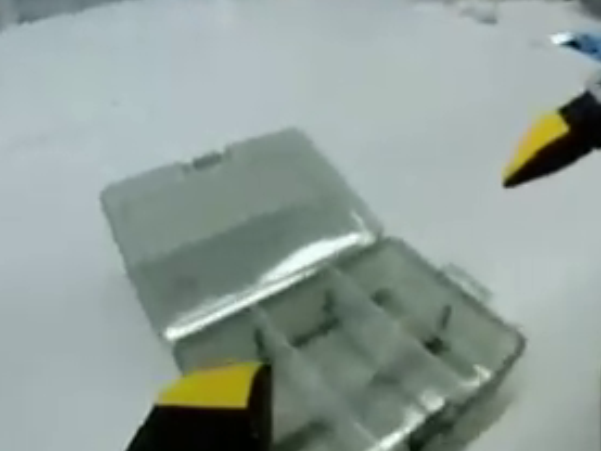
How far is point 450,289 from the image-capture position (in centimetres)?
27.0

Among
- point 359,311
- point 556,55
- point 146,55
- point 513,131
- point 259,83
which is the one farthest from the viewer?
point 556,55

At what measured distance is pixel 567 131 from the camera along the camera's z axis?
0.204 metres

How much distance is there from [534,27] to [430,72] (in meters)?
0.558

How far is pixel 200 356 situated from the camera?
24.7 centimetres

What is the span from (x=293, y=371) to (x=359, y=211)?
0.125 meters

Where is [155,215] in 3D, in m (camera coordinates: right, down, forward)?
(-0.099, -0.004, 0.300)

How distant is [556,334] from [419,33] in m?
0.713

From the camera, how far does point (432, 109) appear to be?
1.835 feet

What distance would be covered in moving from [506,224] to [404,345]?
20.2 cm

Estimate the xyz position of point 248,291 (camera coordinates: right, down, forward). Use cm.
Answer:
(-3.3, 4.0, 28.1)

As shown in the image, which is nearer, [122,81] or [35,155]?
[35,155]

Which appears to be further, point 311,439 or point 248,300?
point 248,300

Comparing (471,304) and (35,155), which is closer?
(471,304)

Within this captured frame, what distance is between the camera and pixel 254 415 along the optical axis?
9.6cm

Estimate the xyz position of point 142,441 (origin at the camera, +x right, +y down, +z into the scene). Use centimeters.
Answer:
(-3.5, 4.3, 8.3)

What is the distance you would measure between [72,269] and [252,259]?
16.1 cm

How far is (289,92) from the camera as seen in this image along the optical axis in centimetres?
58.2

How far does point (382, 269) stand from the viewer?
31.0 centimetres

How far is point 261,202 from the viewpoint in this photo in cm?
32.6

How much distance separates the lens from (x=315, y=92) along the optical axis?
0.587m

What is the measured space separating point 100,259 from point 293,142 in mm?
184

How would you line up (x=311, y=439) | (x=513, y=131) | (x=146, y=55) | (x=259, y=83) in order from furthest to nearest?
(x=146, y=55) → (x=259, y=83) → (x=513, y=131) → (x=311, y=439)
